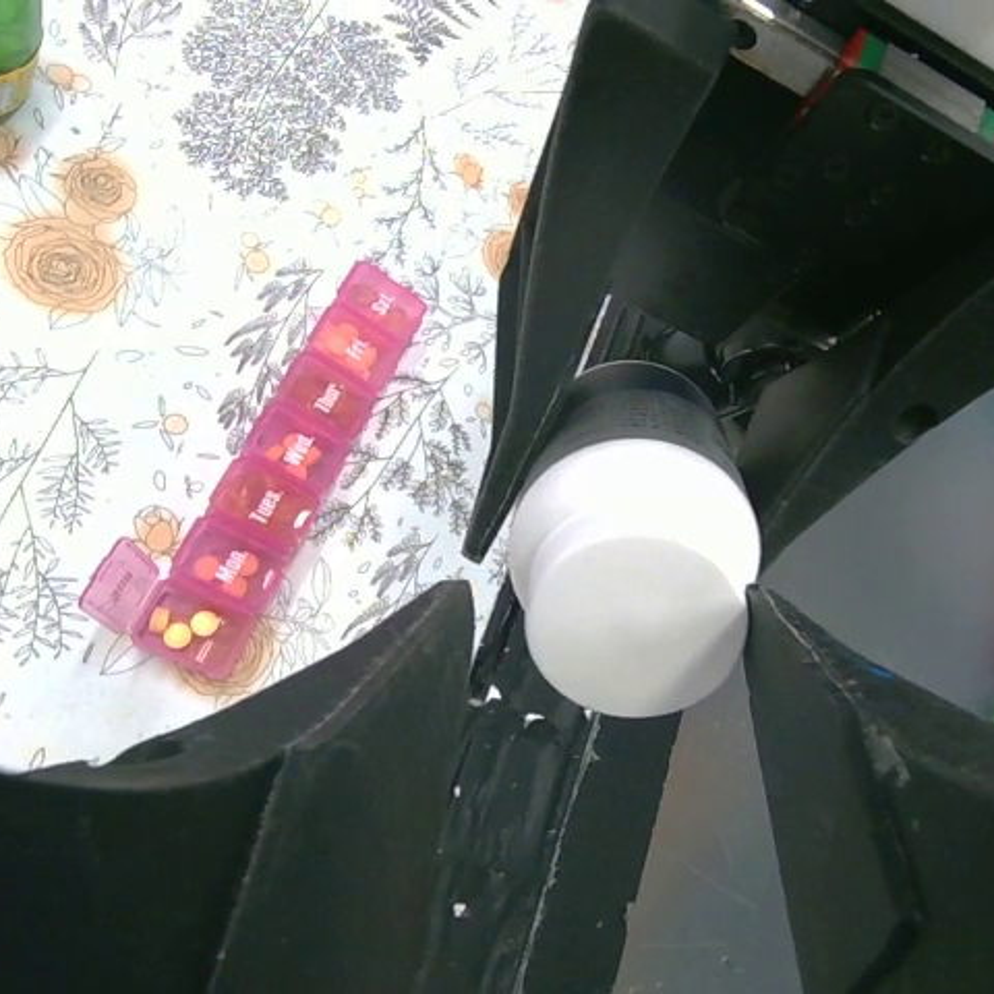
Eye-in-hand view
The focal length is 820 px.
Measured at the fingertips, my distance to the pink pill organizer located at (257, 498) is 238 mm.
